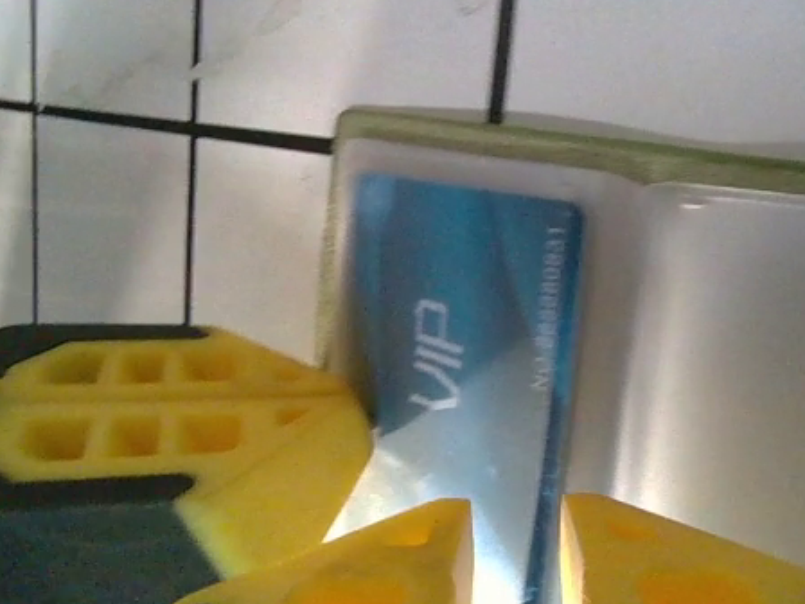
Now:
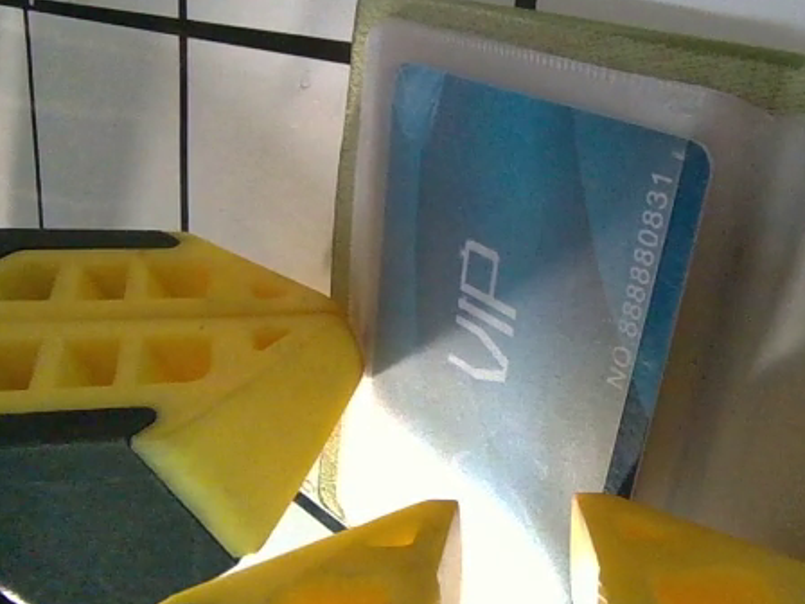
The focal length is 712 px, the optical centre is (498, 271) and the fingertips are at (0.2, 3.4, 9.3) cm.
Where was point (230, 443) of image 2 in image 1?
[258, 503]
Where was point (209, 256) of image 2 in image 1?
[234, 345]
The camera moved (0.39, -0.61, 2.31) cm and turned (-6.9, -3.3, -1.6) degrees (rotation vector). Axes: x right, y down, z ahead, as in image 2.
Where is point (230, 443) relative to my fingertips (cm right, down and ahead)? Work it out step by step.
In image 1: (258, 503)
Lens distortion: small
Without the rotation = (258, 503) rotated by (6.9, 3.3, 1.6) degrees = (304, 402)
Disparity in x = 304 - 230 = 74 px
Pixels from centre = 304 - 498 = -194 px
Depth = (focal length * move right - pixels from centre * move ahead) / disparity = (712 * 0.39 - (-194) * 2.31) / 74 = (277.68 - (-448.14)) / 74 = 725.82 / 74 = 9.8 cm
Right of the camera = (x - centre x) * depth / focal length = (230 - 498) * 9.8 / 712 = -3.7 cm
Down from the camera = (y - centre y) * depth / focal length = (443 - 271) * 9.8 / 712 = 2.4 cm
Offset = (right, down, depth) - fingertips = (-3.7, 2.4, 9.8) - (0.2, 3.4, 9.3) = (-3.9, -1.0, 0.5) cm
If I closed now, would that point be between the fingertips? maybe
